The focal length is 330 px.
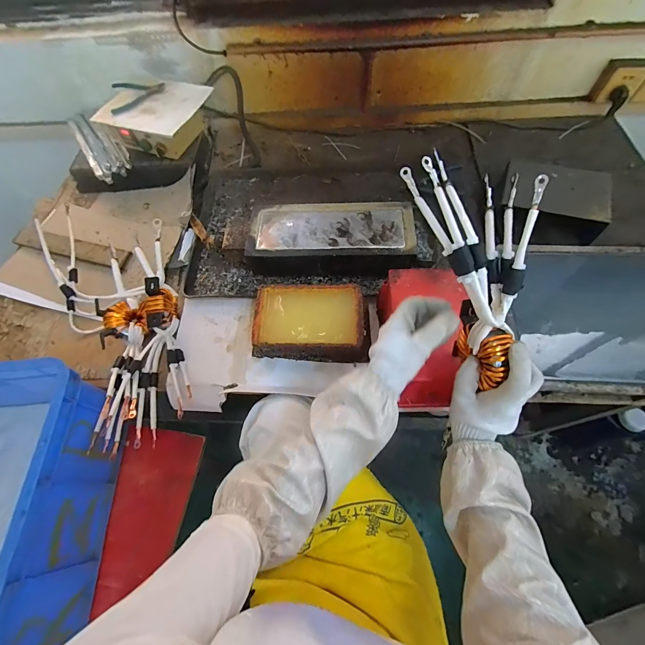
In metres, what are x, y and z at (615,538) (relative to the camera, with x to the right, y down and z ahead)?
(0.984, 0.725, 1.100)

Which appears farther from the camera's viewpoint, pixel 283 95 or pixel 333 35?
pixel 283 95

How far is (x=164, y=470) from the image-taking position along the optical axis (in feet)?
2.08

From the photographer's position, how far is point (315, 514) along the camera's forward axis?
0.38 meters

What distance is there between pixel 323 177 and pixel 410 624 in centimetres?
88.4

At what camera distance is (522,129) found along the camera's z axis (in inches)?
36.96

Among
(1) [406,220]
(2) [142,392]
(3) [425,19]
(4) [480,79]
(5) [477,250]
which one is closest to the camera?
(5) [477,250]

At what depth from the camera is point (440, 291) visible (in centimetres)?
54.7

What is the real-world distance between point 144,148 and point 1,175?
75.7 cm

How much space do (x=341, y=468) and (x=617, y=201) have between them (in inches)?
34.51

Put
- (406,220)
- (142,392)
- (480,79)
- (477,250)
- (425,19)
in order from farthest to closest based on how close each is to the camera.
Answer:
(480,79), (425,19), (406,220), (142,392), (477,250)

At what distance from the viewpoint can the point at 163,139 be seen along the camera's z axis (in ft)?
2.72

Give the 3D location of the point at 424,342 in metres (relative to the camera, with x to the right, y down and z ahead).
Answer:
(0.121, 0.023, 0.385)

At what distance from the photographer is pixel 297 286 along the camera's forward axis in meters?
0.64

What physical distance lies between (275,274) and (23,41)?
38.63 inches

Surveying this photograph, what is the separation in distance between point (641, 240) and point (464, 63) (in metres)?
0.60

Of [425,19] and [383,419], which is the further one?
[425,19]

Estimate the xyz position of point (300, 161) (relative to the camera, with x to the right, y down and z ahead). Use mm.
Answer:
(-61, -449, 904)

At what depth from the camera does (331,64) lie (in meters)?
0.84

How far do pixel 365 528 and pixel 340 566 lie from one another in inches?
2.21

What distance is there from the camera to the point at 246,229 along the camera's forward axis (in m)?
0.69

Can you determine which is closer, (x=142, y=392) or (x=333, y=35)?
(x=142, y=392)

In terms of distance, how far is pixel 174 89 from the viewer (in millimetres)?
833
